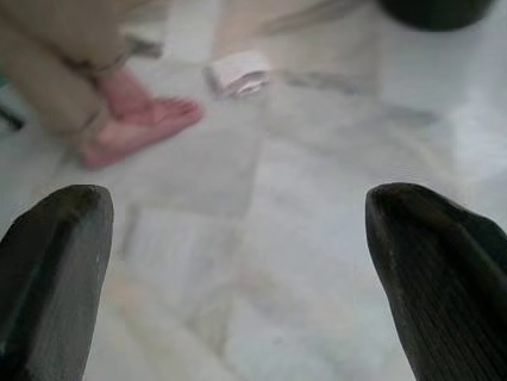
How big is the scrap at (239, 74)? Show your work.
Physical span ≈ 12.1 cm
Edges: (210, 84), (270, 64)
Apparent span = √((270 - 210)² + (84 - 64)²) = 63 px
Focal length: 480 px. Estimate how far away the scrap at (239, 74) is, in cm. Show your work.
Distance = focal length · physical span / apparent span = 480 · 12.1 / 63 = 92.2 cm
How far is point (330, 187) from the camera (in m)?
0.81
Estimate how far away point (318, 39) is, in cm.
94.6
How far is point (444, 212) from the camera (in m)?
0.08
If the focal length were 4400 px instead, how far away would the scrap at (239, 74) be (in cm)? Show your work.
Distance = focal length · physical span / apparent span = 4400 · 12.1 / 63 = 845.1 cm
